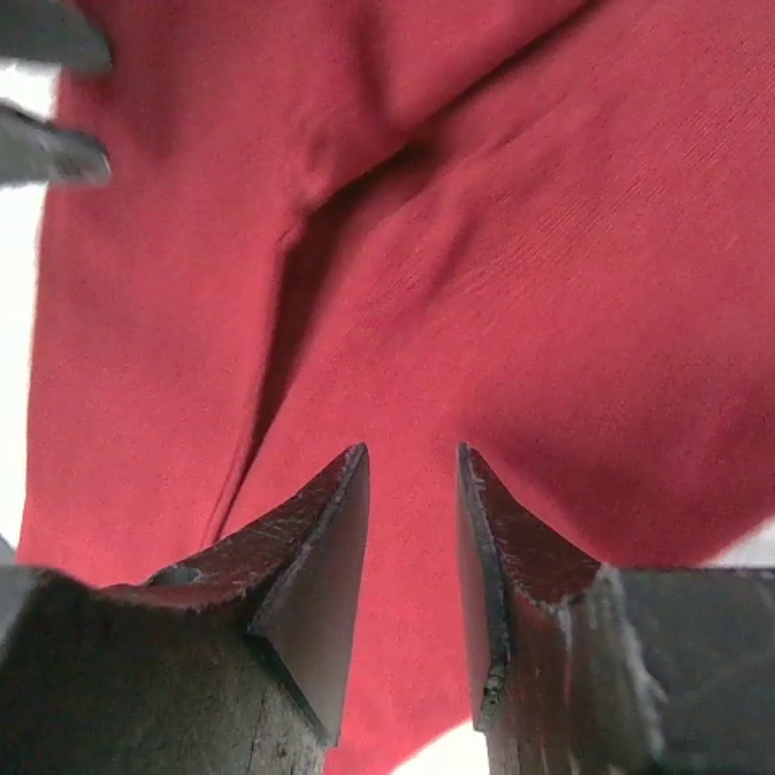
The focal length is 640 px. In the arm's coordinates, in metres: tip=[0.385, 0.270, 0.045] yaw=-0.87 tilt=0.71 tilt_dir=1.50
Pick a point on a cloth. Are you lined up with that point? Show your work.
Cloth: pixel (611, 242)
Spot straight below the gripper: (467, 418)
Offset right in the picture ≈ 0.034 m
Offset up in the picture ≈ 0.050 m
Picture right, in the arm's axes = (cos(yaw), sin(yaw)) = (cos(-0.87), sin(-0.87)) = (0.645, -0.764)
Picture up, in the arm's axes = (-sin(yaw), cos(yaw)) = (0.764, 0.645)
Move = offset right × picture right + offset up × picture up = 0.034 × (0.645, -0.764) + 0.050 × (0.764, 0.645) = (0.060, 0.006) m
New position = tip + move = (0.385, 0.270) + (0.060, 0.006) = (0.445, 0.276) m
Distance to move = √(0.060² + 0.006²) = 0.060 m
Lined up (within 0.02 m)? 0.060 ≥ 0.02, so no
